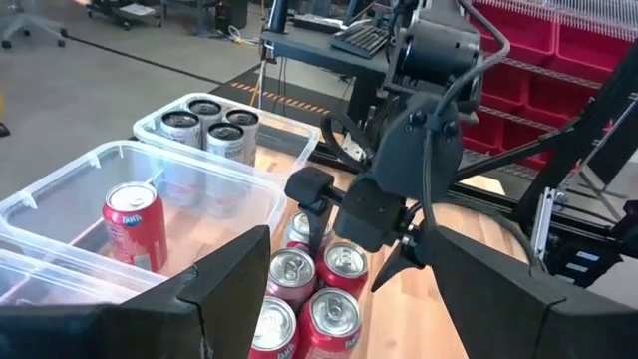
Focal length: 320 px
* **the point at x=531, y=45 z-depth:** 209 centimetres.
* **the point at x=80, y=143 vs the point at x=518, y=306 nearer:** The point at x=518, y=306.
* **viewer distance to the point at x=47, y=94:** 236 centimetres.
* **the point at x=87, y=243 vs the point at x=132, y=93 closest:** The point at x=87, y=243.
* **distance from the point at x=518, y=306 to the point at x=11, y=235:** 39 centimetres.
* **depth of the point at x=11, y=235:** 29 centimetres.
